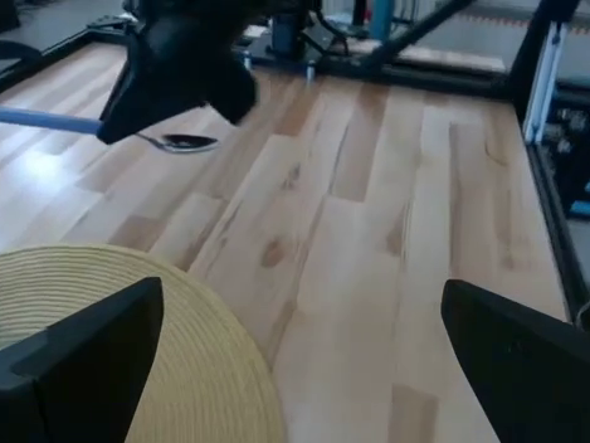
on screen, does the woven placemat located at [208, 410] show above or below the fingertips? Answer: Below.
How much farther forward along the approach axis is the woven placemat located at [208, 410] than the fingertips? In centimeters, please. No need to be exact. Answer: 12 centimeters.
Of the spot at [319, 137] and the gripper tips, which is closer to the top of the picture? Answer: The spot at [319, 137].
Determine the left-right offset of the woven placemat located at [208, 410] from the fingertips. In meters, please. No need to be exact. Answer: Left by 0.05 meters.
